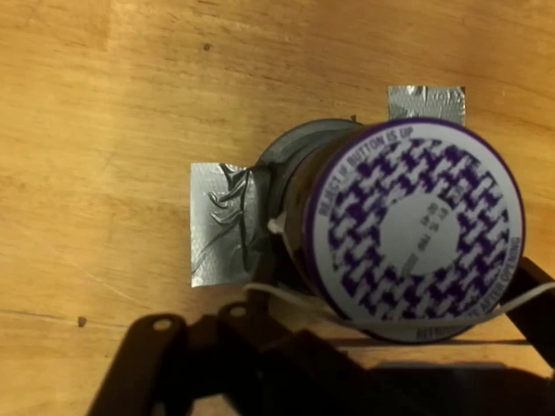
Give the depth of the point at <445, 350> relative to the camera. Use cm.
26.7 cm
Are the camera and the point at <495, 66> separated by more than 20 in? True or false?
false
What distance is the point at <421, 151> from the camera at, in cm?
11.6 cm
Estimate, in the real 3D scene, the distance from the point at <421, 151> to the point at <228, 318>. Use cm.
7.0 cm
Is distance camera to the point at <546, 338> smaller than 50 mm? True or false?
false
